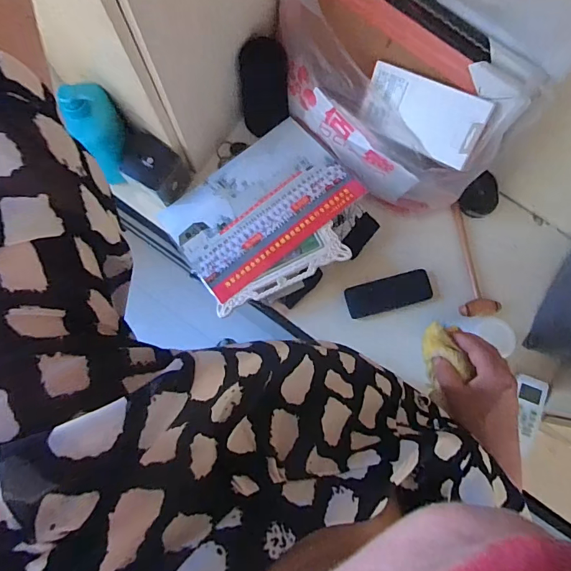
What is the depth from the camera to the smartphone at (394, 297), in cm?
75.0
